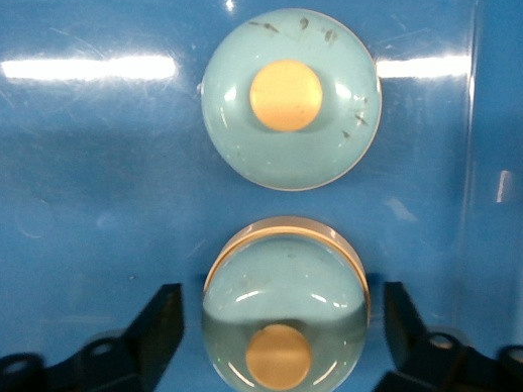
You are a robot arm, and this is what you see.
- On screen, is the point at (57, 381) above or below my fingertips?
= below
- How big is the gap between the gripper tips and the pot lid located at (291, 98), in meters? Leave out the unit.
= 0.093
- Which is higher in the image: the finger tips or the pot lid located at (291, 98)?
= the pot lid located at (291, 98)
